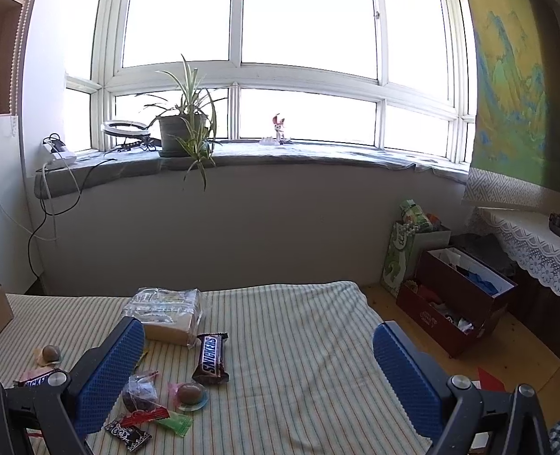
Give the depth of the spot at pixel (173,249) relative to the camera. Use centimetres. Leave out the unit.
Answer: 72.4
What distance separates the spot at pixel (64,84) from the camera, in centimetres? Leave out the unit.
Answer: 71.4
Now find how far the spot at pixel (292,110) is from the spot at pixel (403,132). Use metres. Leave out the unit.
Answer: 0.766
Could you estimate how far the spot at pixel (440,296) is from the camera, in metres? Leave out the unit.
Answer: 0.725
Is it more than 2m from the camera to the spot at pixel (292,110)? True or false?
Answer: false
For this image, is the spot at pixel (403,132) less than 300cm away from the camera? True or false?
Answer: true
